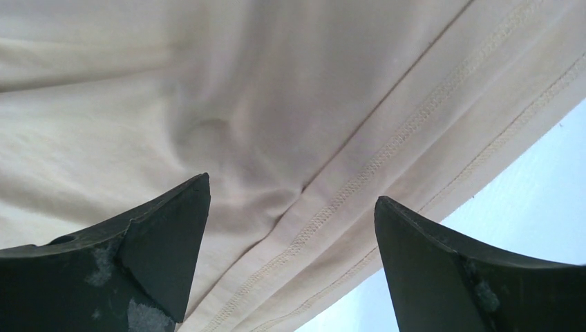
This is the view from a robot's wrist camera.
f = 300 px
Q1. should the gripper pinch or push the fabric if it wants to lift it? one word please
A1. pinch

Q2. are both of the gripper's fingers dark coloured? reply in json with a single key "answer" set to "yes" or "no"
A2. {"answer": "yes"}

Q3. What depth does the camera see the stitched hem at (387, 152) at? [millimetres] Return JSON.
A3. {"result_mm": 170}

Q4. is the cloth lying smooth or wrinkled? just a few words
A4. wrinkled, with some soft folds

